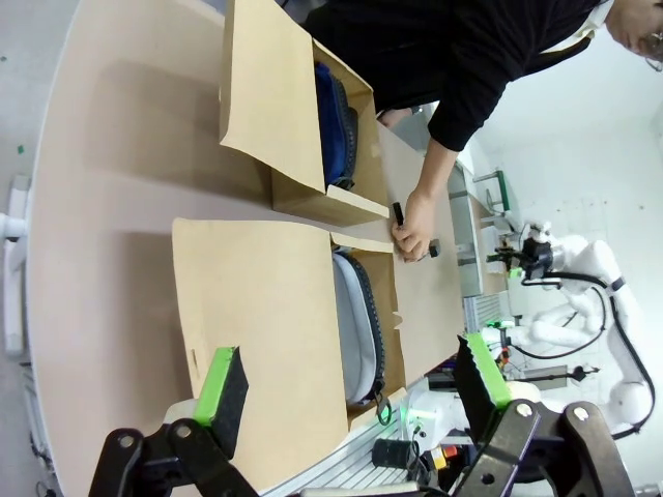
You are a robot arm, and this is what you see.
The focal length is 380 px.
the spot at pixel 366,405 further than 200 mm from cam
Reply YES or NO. YES
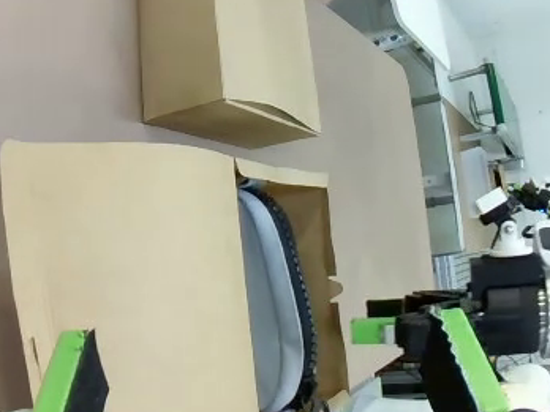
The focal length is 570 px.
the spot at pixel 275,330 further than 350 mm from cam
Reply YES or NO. YES
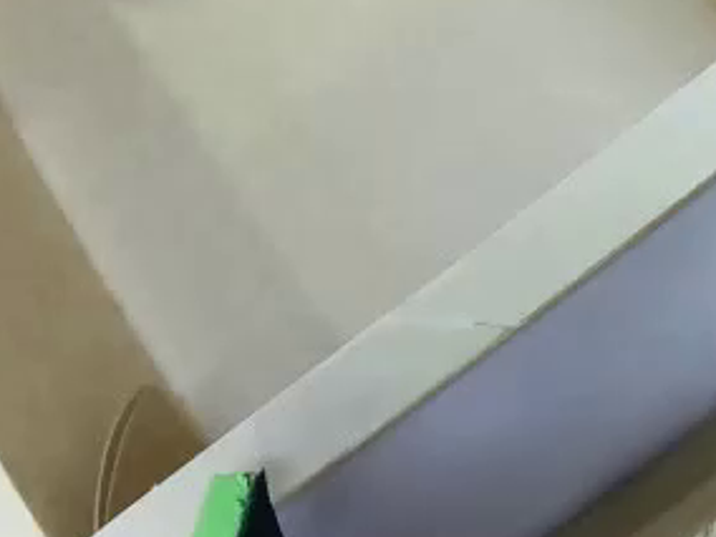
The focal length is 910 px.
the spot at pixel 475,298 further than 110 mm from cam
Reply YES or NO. YES
